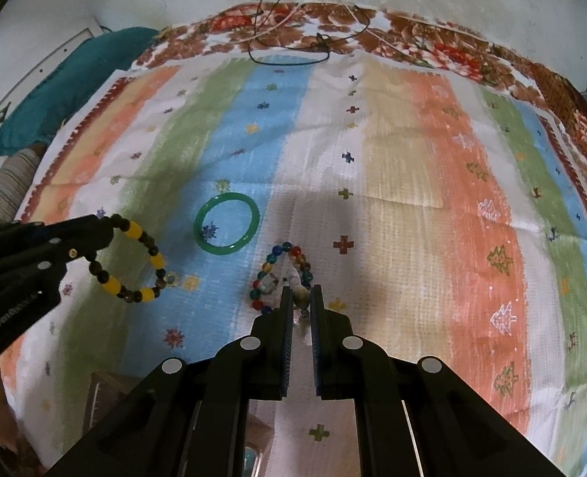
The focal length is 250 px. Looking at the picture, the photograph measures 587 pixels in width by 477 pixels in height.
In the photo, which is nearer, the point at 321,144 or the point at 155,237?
the point at 155,237

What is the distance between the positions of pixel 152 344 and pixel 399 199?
29.6 centimetres

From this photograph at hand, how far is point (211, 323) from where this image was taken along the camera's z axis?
0.694 ft

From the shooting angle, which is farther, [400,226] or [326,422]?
[400,226]

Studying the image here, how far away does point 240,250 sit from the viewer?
0.803 feet

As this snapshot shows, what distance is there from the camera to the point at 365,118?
32.7 centimetres

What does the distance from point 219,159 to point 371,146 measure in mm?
196

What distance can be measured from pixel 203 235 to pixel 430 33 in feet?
2.529

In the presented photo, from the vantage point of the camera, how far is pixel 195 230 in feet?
0.857

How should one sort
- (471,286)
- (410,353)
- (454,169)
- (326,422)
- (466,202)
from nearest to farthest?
(326,422)
(410,353)
(471,286)
(466,202)
(454,169)

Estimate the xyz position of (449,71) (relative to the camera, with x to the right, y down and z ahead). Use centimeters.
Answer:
(37.1, -40.5, 42.3)

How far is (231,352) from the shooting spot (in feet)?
0.243

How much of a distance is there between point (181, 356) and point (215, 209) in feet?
0.520

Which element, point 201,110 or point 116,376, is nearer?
point 116,376

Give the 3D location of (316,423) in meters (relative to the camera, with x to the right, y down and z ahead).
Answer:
(0.017, 0.150, 0.163)

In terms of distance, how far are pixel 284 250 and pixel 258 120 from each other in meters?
0.216

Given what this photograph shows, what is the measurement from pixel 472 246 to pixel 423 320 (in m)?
0.105

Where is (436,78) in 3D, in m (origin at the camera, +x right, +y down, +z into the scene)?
(0.309, -0.350, 0.404)

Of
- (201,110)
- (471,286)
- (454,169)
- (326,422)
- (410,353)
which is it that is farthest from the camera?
(201,110)

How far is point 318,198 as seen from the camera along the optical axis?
264 millimetres

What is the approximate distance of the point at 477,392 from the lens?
0.509ft

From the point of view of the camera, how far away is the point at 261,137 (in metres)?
0.321

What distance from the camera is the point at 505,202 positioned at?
0.251m
